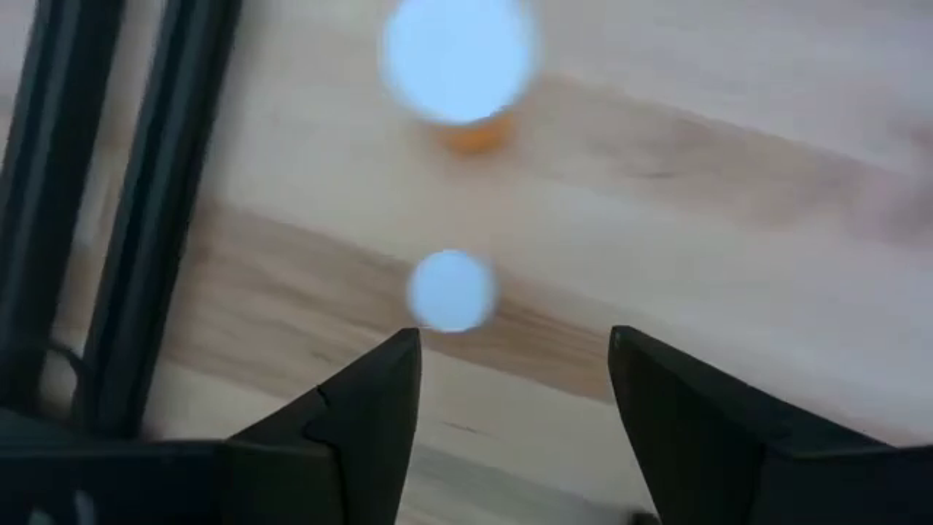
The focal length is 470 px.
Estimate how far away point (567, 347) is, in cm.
21.6
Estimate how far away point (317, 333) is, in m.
0.23
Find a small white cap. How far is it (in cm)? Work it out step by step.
Location: (452, 282)
Edge pixels: (407, 290), (496, 290)
Apparent size = 496 − 407 = 89 px
Real size ≈ 2.8 cm
Depth = focal length × real size / apparent size = 470 × 2.8 / 89 = 14.8 cm
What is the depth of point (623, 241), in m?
0.21
